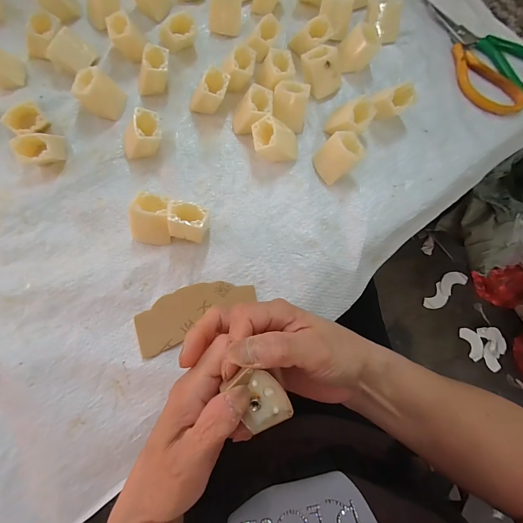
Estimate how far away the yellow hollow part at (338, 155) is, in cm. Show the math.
Endpoints: (317, 174), (359, 138)
Physical span: about 5.7 cm
Span in pixels = sqrt((359 - 317)^2 + (174 - 138)^2) = 55 px
Focal length: about 300 px
Depth = focal length * physical span / span in pixels = 300 * 5.7 / 55 = 31.1 cm
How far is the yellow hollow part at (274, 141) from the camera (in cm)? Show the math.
Endpoints: (272, 115), (273, 162)
Physical span: about 4.9 cm
Span in pixels = sqrt((273 - 272)^2 + (162 - 115)^2) = 47 px
Depth = focal length * physical span / span in pixels = 300 * 4.9 / 47 = 31.3 cm
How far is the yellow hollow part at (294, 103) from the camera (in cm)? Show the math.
Endpoints: (295, 80), (295, 133)
Physical span: about 5.7 cm
Span in pixels = 133 - 80 = 53 px
Depth = focal length * physical span / span in pixels = 300 * 5.7 / 53 = 32.3 cm
